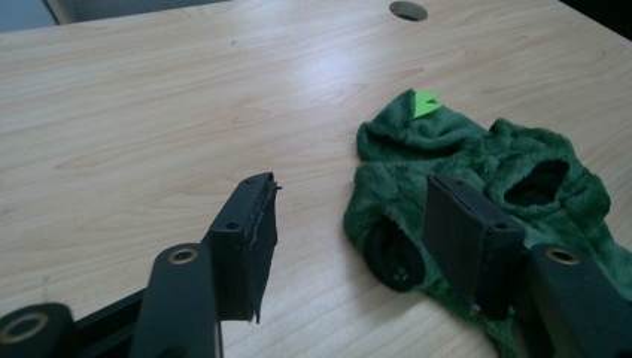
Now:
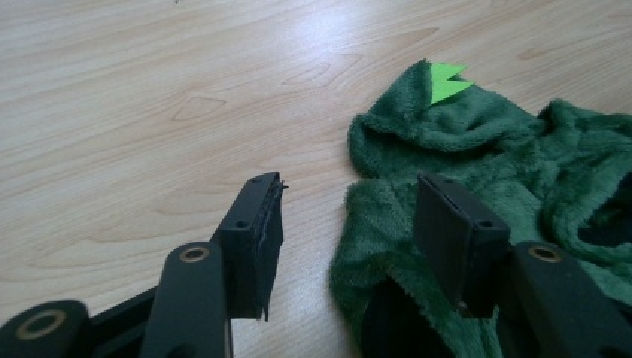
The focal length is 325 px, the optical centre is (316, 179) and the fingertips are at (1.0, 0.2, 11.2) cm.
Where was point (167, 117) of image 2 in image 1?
[230, 119]
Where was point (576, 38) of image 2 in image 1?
[526, 80]
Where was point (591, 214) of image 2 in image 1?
[512, 185]
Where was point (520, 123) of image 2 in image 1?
[476, 133]
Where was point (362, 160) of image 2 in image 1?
[366, 152]
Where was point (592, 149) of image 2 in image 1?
[520, 149]
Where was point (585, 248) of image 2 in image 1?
[508, 206]
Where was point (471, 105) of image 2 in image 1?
[442, 119]
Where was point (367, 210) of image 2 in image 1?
[368, 180]
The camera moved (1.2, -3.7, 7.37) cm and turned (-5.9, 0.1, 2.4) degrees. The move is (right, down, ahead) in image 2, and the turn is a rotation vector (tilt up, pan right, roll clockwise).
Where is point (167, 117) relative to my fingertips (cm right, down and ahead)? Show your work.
Same point in image 1: (230, 119)
Lens distortion: small
Without the rotation = (230, 119) rotated by (5.9, -0.1, -2.4) degrees = (224, 87)
Disparity in x = 224 - 167 = 57 px
Pixels from centre = 224 - 316 = -92 px
Depth = (focal length · move right - pixels from centre · move ahead) / disparity = (325 · 1.2 - (-92) · 7.37) / 57 = (390 - (-678.04)) / 57 = 1068.04 / 57 = 18.7 cm
Right of the camera = (x - centre x) · depth / focal length = (167 - 316) · 18.7 / 325 = -8.6 cm
Down from the camera = (y - centre y) · depth / focal length = (117 - 179) · 18.7 / 325 = -3.6 cm
Offset = (right, down, depth) - fingertips = (-8.6, -3.6, 18.7) - (1.0, 0.2, 11.2) = (-9.6, -3.8, 7.5) cm
Is that point where the fingertips would close? no
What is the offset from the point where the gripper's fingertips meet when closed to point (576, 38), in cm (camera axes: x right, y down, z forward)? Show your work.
Same point in image 1: (526, 80)
Lens distortion: small
Without the rotation = (526, 80) rotated by (5.9, -0.1, -2.4) degrees = (528, 33)
Disparity in x = 528 - 576 = -48 px
Pixels from centre = 528 - 316 = 212 px
Depth = (focal length · move right - pixels from centre · move ahead) / disparity = (325 · 1.2 - 212 · 7.37) / (-48) = (390 - 1562.44) / (-48) = -1172.44 / (-48) = 24.4 cm
Right of the camera ≈ 19.7 cm
Down from the camera ≈ -10.7 cm
Offset = (right, down, depth) - fingertips = (19.7, -10.7, 24.4) - (1.0, 0.2, 11.2) = (18.7, -10.9, 13.2) cm
Is that point where the fingertips would close? no
